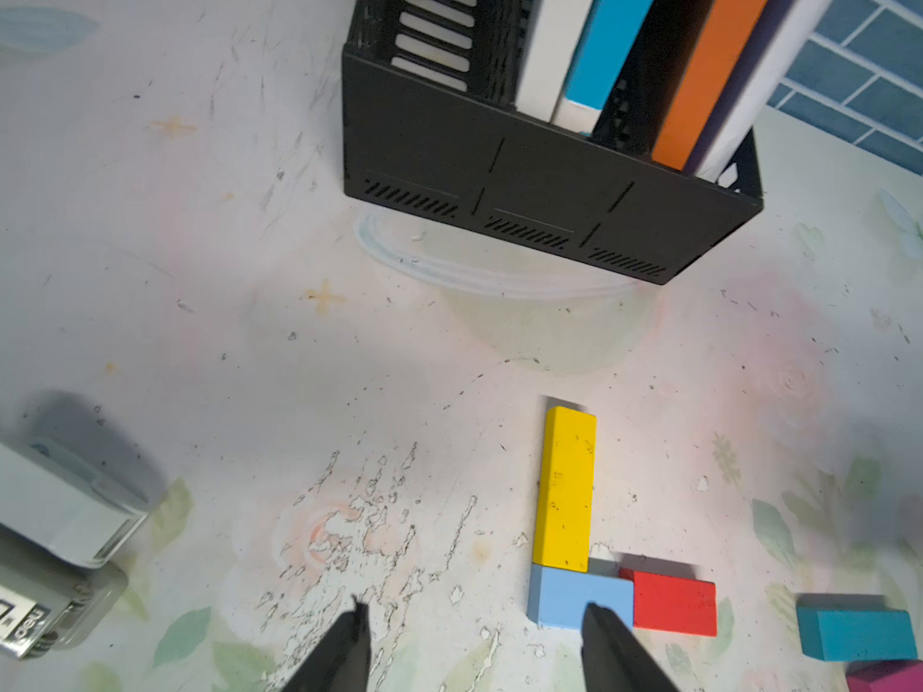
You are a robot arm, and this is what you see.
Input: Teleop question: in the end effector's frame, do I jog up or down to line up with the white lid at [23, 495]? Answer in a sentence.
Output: You'd move down.
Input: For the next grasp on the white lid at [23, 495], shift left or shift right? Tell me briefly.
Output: Should be left.
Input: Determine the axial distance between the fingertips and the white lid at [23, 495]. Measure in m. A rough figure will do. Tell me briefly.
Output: Roughly 0.06 metres.
